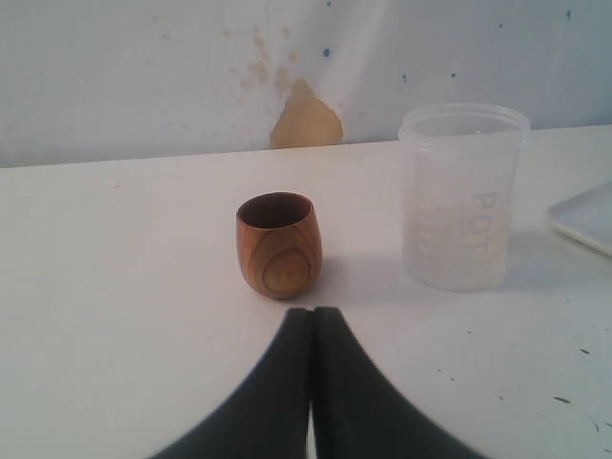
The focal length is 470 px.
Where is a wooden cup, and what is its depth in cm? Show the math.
Location: (278, 244)
Opposite edges: (274, 192), (284, 300)
Size in the image = sqrt((284 - 274)^2 + (300 - 192)^2) = 108 px
Physical size: about 9.4 cm
Distance = focal length * physical size / size in the image = 470 * 9.4 / 108 = 40.9 cm
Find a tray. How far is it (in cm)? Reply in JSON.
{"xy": [585, 218], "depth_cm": 47.3}
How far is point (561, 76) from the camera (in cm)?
69.9
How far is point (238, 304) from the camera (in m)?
0.408
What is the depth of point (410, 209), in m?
0.398
